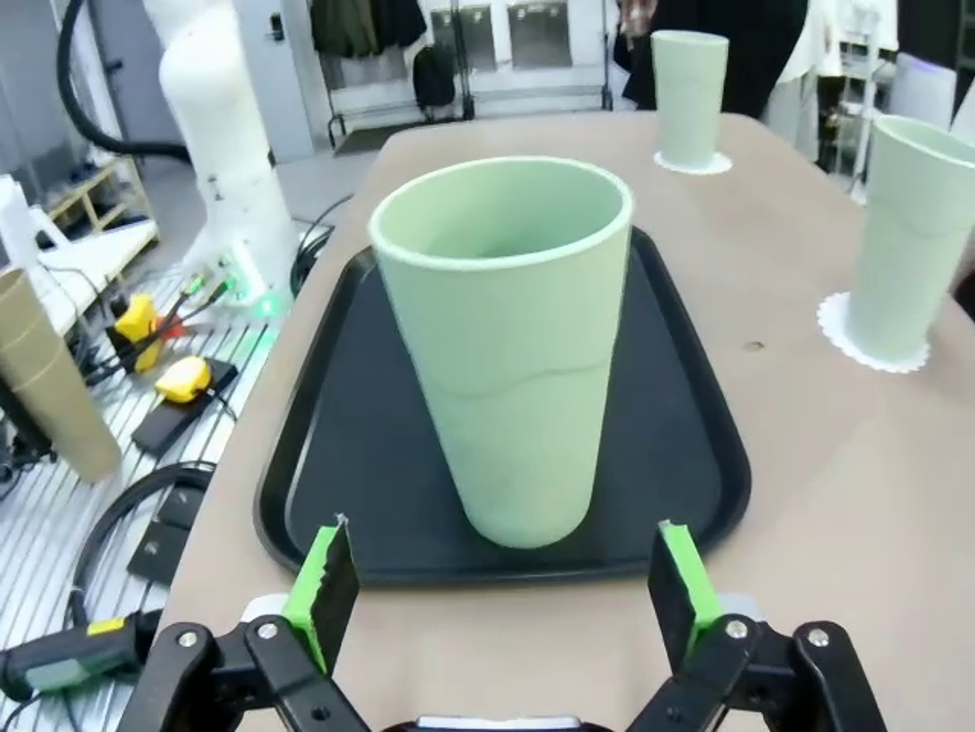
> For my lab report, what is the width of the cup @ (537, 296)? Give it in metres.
0.072 metres
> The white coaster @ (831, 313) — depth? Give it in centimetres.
36.4 centimetres
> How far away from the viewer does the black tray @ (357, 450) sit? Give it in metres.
0.318 metres
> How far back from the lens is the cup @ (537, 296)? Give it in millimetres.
151 millimetres
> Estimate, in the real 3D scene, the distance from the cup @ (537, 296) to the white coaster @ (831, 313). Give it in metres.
0.328 metres
